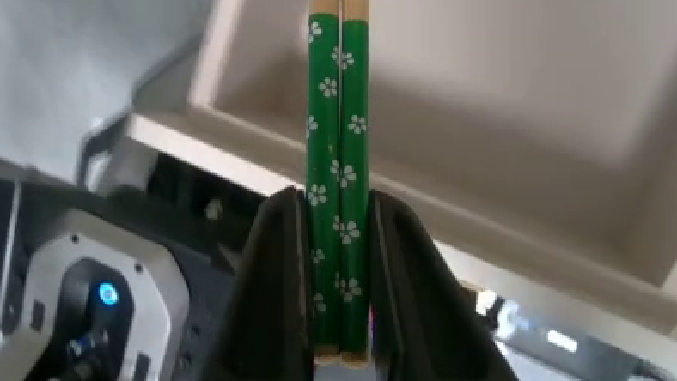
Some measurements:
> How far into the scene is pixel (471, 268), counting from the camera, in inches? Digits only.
13.5
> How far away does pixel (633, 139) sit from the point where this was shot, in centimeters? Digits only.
47.9
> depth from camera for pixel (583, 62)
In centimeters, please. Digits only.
48.2
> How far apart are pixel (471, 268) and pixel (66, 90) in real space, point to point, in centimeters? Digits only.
98.1
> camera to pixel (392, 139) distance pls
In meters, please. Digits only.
0.526
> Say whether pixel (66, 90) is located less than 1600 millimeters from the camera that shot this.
Yes.
